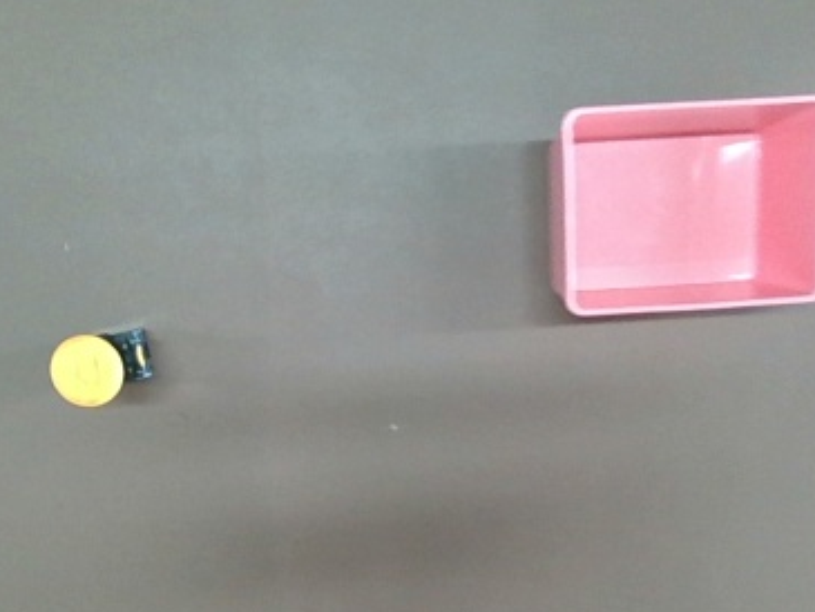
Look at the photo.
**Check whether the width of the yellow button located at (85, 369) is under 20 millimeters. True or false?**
false

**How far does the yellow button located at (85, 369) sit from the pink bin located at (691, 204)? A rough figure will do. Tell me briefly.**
About 369 millimeters.

